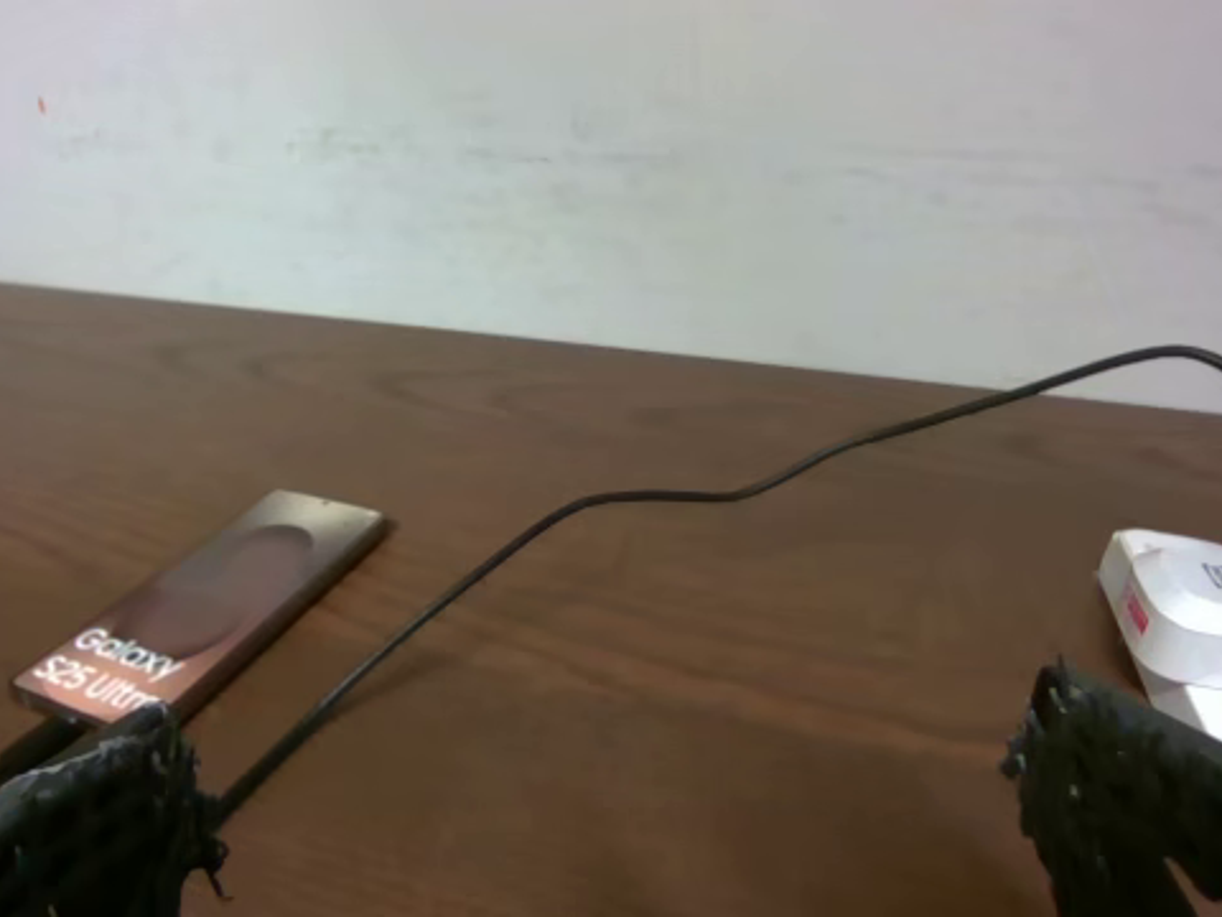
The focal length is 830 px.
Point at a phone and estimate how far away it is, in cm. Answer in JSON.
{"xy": [161, 650], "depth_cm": 34.1}
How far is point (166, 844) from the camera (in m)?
0.087
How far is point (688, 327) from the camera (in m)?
0.607
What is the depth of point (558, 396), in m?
0.563
